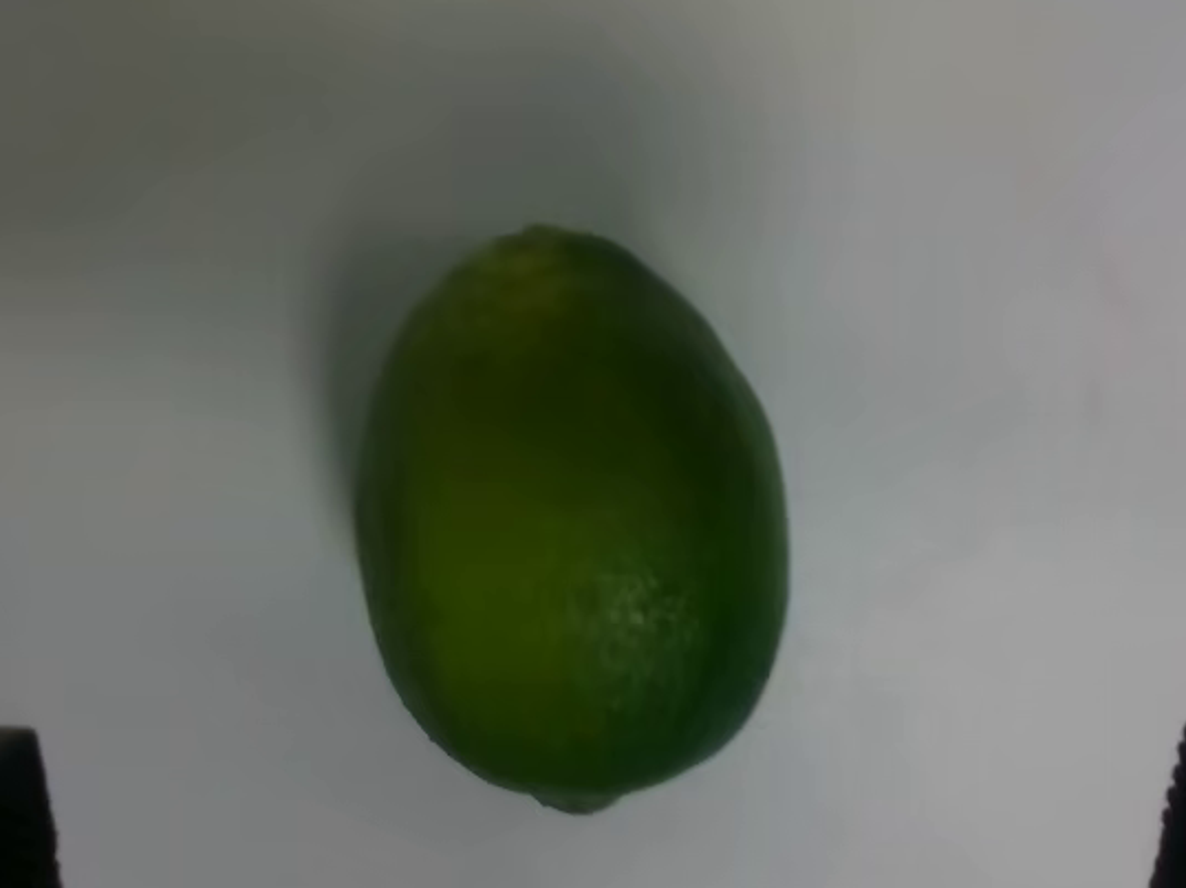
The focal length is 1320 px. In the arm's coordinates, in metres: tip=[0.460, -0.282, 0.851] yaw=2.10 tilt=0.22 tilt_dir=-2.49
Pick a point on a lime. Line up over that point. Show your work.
Lime: at (574, 516)
Spot straight below the gripper: (634, 669)
Error right in the image ≈ -0.008 m
Error up in the image ≈ 0.018 m
Image right, in the arm's axes = (cos(yaw), sin(yaw)) = (cos(2.10), sin(2.10)) = (-0.505, 0.863)
Image up, in the arm's axes = (-sin(yaw), cos(yaw)) = (-0.863, -0.505)
Move = error right · image right + error up · image up = -0.008 · (-0.505, 0.863) + 0.018 · (-0.863, -0.505) = (-0.011, -0.016) m
Goal = tip + move = (0.460, -0.282) + (-0.011, -0.016) = (0.449, -0.298) m
Length of the move = √((-0.011)² + (-0.016)²) = 0.019 m
Already lined up (within 0.02 m)? 0.019 < 0.02, so yes
